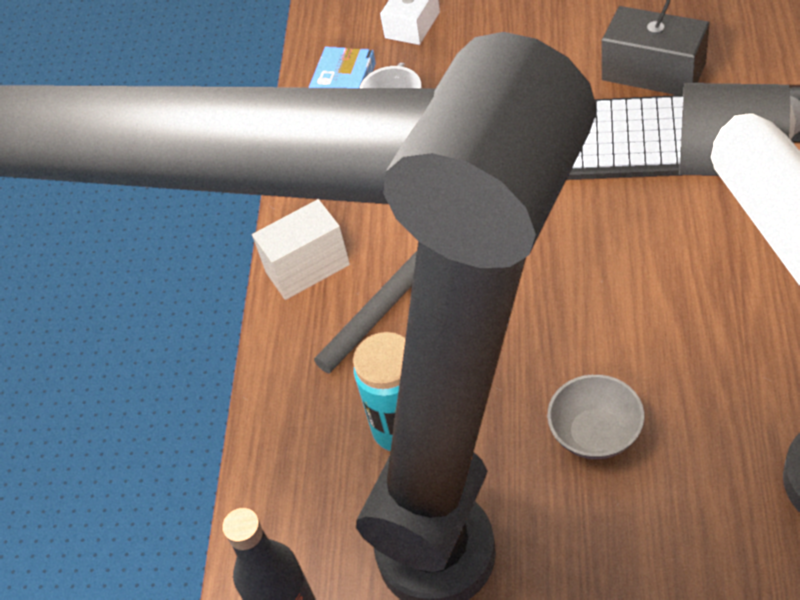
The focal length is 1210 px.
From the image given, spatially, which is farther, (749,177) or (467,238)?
(749,177)

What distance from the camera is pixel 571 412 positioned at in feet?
4.242

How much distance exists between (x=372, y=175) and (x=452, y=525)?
1.567 ft

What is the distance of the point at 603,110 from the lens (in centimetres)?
154.4

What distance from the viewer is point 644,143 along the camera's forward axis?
4.931 feet

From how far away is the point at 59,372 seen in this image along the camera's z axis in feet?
7.675

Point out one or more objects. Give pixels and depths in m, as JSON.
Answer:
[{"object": "bowl", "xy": [595, 416], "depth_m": 1.291}, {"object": "block", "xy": [301, 249], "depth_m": 1.405}]

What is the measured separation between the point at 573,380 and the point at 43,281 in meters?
1.516

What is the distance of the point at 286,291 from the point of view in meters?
1.441

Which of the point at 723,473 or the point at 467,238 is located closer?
the point at 467,238

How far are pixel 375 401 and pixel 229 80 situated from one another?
1716 millimetres

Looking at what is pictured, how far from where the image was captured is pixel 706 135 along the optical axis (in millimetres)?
1105

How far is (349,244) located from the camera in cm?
148.9

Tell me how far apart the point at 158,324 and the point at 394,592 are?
1.297 meters

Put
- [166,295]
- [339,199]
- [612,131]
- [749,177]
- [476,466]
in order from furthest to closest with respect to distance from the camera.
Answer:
1. [166,295]
2. [612,131]
3. [476,466]
4. [749,177]
5. [339,199]

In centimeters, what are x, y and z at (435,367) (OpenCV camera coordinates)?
(2.5, 4.7, 84.8)

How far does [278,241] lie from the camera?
1410mm

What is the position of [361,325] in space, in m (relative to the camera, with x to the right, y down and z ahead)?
(-0.044, 0.029, 1.382)
